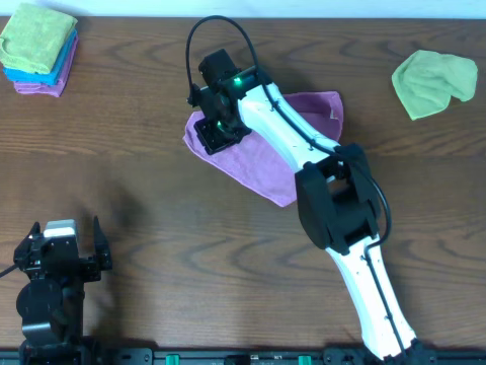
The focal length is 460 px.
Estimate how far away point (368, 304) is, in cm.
64.3
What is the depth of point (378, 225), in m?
0.613
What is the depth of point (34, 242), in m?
0.747
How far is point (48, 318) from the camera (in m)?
0.566
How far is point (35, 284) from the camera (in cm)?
59.4
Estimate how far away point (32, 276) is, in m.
0.697
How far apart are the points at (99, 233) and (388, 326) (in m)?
0.455
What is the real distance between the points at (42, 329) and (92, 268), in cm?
15.5
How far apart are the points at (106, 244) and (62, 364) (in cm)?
18.2
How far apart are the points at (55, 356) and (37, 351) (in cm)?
3.1
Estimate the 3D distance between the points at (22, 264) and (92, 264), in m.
0.108
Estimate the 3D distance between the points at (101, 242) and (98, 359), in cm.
17.4
